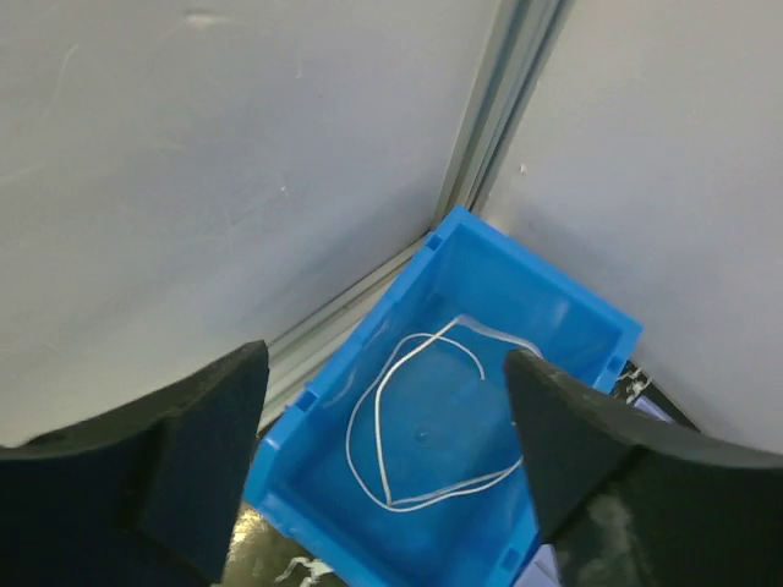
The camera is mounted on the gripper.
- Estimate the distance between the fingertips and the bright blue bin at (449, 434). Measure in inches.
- 10.0 inches
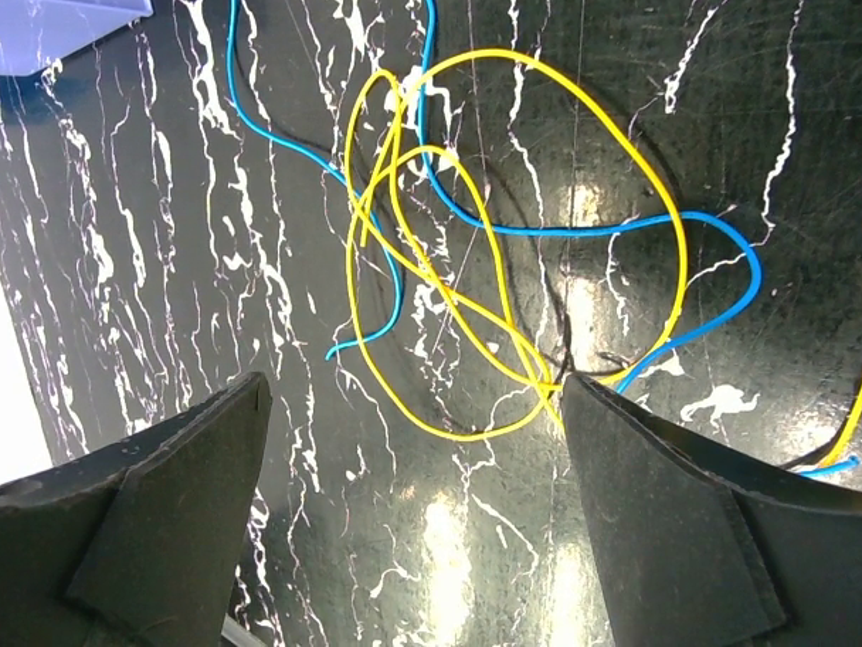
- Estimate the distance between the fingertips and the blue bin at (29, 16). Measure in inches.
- 10.9 inches
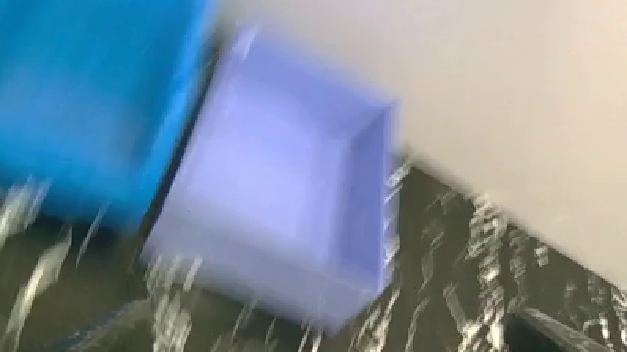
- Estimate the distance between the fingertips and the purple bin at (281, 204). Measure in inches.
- 15.1 inches
